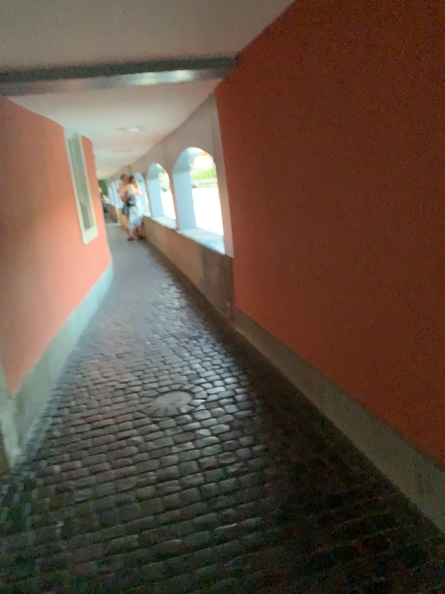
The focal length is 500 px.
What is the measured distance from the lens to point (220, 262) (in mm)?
4512

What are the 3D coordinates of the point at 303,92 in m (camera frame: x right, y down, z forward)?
(0.39, -0.94, 2.37)

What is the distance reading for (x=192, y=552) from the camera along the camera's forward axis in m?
1.85

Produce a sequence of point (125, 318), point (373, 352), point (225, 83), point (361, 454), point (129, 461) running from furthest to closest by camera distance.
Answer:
point (125, 318), point (225, 83), point (129, 461), point (361, 454), point (373, 352)

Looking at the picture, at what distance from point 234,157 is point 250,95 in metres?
0.59

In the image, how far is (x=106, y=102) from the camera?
157 inches

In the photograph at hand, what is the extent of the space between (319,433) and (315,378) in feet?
1.15

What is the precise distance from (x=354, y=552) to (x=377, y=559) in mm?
81

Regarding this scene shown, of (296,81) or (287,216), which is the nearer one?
(296,81)

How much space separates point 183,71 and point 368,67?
162 centimetres

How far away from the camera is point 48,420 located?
118 inches

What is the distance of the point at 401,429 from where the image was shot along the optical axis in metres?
2.00

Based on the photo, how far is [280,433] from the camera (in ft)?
8.43

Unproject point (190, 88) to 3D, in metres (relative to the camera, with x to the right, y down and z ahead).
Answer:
(-0.24, -1.53, 3.75)

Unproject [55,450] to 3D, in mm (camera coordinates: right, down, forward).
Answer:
(-879, 846, 2631)

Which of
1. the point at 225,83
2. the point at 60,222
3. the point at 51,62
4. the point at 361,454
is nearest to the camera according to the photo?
the point at 361,454

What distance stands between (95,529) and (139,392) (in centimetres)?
126

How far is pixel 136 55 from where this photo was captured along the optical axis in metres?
2.85

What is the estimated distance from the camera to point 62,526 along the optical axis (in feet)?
6.74

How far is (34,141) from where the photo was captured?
3883mm

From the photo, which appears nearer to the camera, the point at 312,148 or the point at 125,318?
the point at 312,148

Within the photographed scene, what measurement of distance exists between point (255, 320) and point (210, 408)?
3.30 ft

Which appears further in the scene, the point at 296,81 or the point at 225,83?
the point at 225,83
